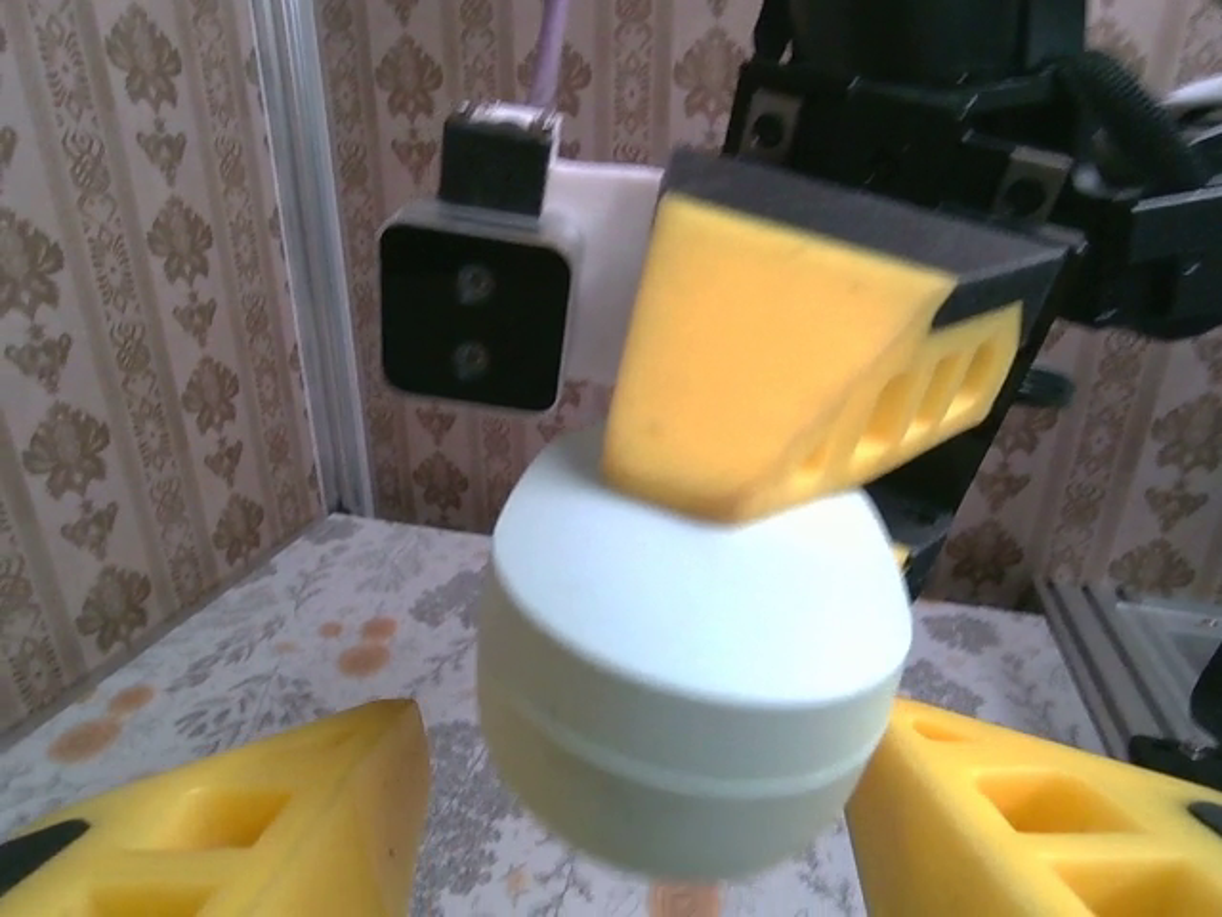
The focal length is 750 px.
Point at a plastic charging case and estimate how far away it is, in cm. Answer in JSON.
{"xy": [688, 707], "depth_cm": 6.1}
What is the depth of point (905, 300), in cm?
7.1
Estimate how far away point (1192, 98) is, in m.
0.230
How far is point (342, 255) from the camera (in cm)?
76.1
